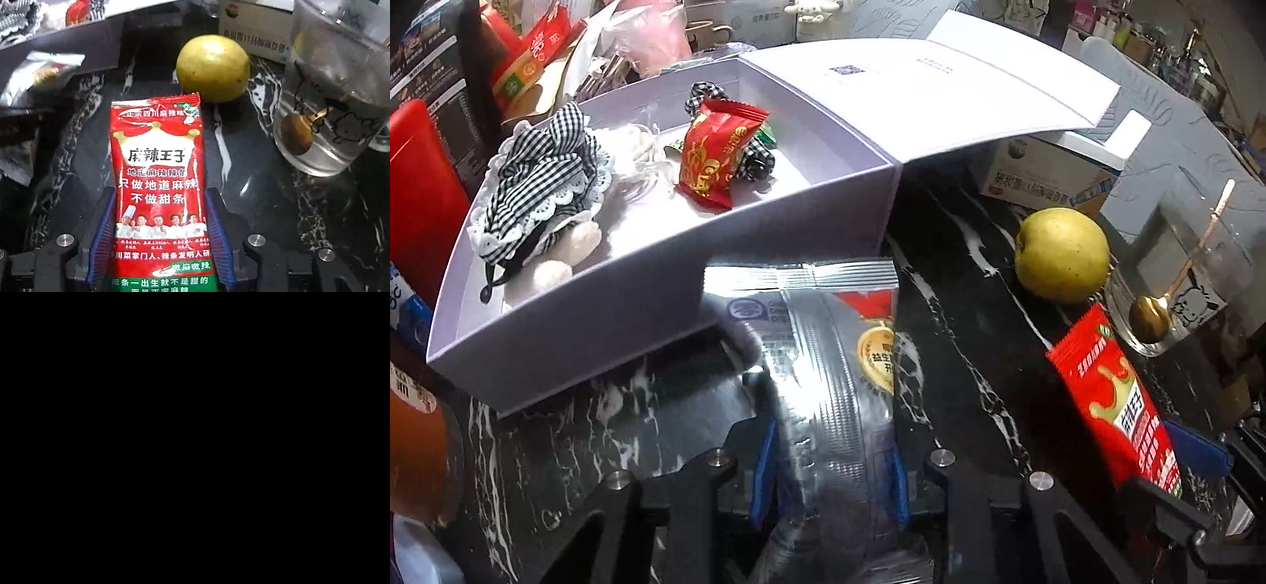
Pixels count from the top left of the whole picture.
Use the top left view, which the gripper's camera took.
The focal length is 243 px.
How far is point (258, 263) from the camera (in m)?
0.067
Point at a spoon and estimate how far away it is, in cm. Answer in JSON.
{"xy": [297, 134], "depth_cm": 13.5}
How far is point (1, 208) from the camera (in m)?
0.154
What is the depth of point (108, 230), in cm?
9.3
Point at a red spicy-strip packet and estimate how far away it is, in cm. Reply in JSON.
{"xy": [160, 195], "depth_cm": 11.7}
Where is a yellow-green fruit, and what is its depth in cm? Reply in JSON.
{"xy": [212, 68], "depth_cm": 16.5}
